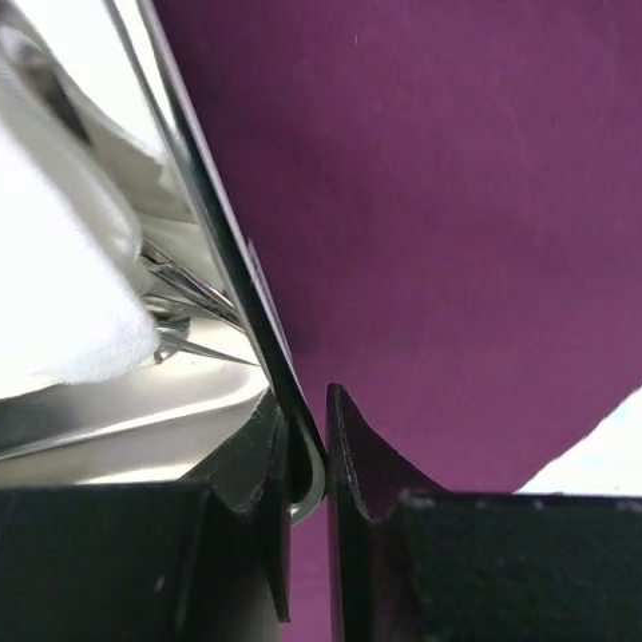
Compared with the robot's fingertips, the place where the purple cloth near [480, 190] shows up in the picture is higher.
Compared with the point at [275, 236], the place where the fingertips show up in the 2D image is lower.
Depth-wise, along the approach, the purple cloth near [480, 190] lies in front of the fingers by 0.03 m.
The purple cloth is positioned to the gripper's right.
